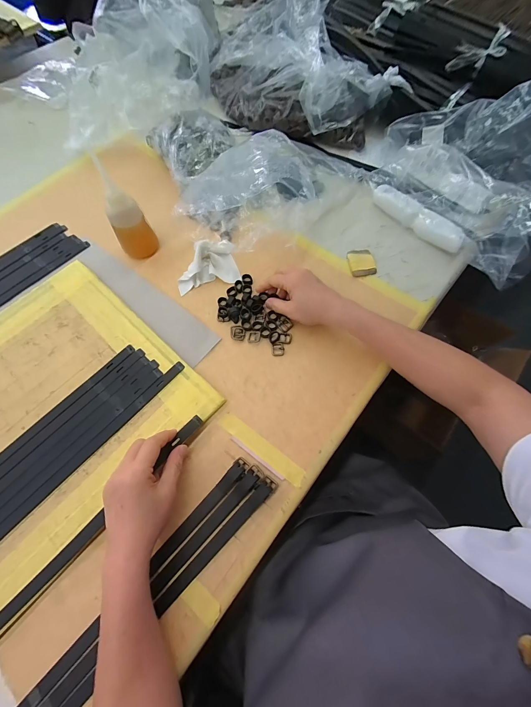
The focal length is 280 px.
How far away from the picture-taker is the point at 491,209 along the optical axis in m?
0.487

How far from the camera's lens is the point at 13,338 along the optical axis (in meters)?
0.464

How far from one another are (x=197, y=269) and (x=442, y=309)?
3.607 feet

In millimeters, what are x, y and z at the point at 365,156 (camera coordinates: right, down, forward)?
(233, -461, 658)

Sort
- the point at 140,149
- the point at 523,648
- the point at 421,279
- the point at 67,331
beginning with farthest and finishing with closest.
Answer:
the point at 140,149 > the point at 421,279 > the point at 67,331 > the point at 523,648

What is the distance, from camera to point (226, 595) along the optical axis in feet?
1.071

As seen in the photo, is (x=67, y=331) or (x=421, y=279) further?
(x=421, y=279)

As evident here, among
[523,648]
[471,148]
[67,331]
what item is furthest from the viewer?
[471,148]

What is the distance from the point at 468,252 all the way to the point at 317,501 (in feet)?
1.743

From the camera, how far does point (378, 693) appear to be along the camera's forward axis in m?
0.194

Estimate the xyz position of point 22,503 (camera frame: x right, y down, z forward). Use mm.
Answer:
(-310, 192, 360)

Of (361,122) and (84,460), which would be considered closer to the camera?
(84,460)

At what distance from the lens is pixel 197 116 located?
1.951 feet

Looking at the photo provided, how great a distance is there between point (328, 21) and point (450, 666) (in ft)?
3.671

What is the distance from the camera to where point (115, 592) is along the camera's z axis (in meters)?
0.279

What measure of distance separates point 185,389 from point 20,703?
0.355m

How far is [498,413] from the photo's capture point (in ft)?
1.020

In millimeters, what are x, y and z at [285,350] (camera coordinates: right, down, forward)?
(33, -4, 457)

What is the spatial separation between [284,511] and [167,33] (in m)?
0.805

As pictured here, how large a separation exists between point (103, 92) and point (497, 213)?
853 millimetres

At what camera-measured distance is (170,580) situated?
1.077 feet

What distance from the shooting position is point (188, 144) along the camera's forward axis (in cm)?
57.1

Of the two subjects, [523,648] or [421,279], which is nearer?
[523,648]
